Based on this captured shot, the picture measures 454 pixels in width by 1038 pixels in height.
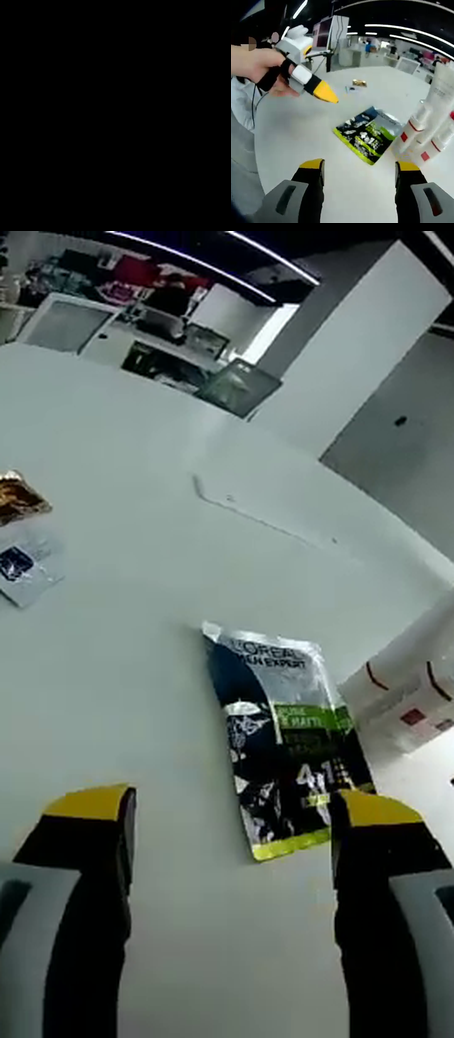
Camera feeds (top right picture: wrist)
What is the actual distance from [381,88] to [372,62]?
2397mm

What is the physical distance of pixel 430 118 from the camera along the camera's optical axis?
0.108 m

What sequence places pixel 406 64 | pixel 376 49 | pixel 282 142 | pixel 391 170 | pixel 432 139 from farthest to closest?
pixel 376 49 → pixel 406 64 → pixel 282 142 → pixel 391 170 → pixel 432 139

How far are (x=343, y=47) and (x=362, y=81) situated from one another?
3552 mm

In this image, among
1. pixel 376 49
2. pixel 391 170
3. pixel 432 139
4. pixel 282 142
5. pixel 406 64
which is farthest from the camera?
pixel 376 49

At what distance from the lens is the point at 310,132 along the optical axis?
0.215 meters

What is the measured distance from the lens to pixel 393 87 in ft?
1.408

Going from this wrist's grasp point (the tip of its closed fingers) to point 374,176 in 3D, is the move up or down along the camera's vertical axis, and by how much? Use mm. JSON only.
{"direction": "down", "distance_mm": 51}

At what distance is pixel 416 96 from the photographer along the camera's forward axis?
1.249ft

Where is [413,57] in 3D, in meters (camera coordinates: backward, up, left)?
(-2.563, 2.091, -2.542)

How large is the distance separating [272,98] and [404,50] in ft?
13.776

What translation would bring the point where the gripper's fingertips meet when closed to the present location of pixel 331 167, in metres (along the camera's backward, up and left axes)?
(-0.030, -0.037, 0.052)

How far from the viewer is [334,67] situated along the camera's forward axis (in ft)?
10.978

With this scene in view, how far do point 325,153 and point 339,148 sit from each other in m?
0.032

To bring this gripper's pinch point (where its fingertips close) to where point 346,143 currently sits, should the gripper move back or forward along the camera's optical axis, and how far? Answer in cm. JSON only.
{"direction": "forward", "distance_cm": 6.9}

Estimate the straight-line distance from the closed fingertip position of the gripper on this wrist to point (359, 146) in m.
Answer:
0.064

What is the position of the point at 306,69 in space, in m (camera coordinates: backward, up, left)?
(-0.154, 0.073, 0.065)

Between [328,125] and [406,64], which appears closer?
[328,125]

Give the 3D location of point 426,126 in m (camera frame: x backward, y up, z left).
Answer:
(-0.111, -0.023, -0.131)

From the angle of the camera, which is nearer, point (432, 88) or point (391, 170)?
point (432, 88)

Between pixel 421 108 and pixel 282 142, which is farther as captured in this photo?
pixel 282 142

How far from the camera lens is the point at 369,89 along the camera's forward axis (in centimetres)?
39.1

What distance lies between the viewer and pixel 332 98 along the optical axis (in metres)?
0.174

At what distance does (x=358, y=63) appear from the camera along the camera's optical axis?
305.1 cm

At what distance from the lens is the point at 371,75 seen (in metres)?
0.552

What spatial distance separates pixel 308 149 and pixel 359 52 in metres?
3.399

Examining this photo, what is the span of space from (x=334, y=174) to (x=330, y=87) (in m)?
0.333
